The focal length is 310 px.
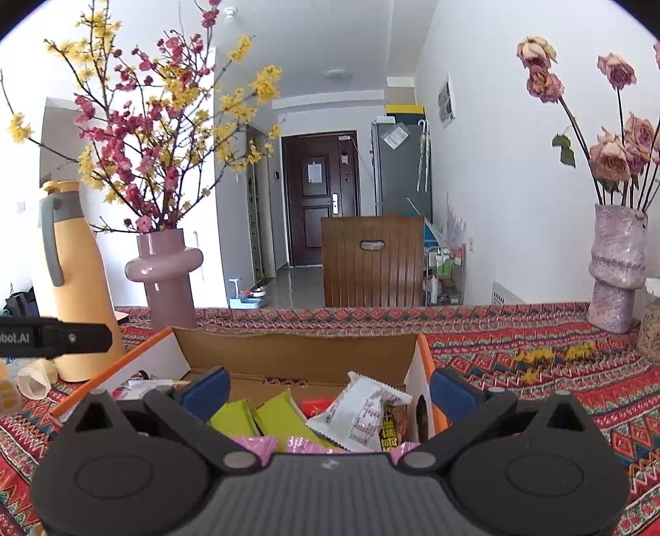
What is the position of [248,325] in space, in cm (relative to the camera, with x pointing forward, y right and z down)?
(57.2, -15.8, 5.4)

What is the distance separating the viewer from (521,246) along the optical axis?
108.5cm

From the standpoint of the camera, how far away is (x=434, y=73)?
77.17 inches

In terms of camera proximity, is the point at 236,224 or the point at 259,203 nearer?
the point at 236,224

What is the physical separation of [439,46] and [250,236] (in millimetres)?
2796

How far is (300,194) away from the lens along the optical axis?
15.059 ft

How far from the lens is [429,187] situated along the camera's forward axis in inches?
109.67

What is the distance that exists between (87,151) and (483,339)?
66.2 cm

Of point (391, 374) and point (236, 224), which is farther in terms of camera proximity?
point (236, 224)

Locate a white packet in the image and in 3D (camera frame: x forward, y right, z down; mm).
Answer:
(363, 412), at (221, 25, 87)

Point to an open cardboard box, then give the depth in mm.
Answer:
[297, 351], 356 mm

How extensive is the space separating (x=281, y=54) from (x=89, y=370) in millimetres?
3448

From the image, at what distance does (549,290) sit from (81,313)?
4.106 feet

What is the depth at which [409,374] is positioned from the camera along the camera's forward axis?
1.101 feet

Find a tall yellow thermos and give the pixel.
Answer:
(69, 288)

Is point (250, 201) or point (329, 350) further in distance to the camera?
point (250, 201)

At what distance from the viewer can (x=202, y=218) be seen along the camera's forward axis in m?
2.638

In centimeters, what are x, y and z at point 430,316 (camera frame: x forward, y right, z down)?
(56.3, 18.9, 3.6)

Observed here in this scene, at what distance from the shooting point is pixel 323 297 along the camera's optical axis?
10.678 feet

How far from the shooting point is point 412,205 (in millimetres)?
2851
